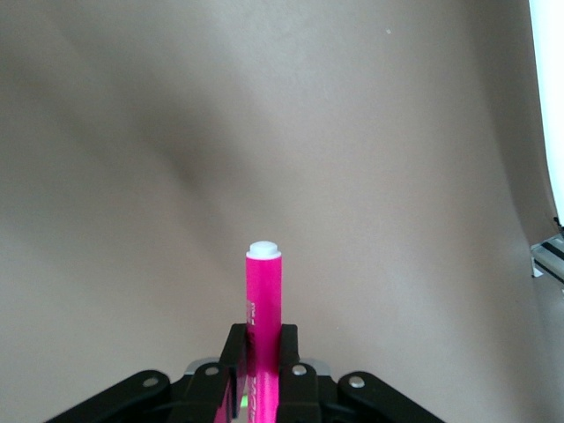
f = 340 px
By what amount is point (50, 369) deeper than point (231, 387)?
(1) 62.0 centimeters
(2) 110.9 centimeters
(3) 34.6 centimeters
3

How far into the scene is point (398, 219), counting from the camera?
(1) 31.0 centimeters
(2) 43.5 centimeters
2

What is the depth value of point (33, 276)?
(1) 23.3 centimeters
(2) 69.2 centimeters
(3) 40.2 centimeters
3

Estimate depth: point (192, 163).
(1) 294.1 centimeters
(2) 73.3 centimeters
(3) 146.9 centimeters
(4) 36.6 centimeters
4

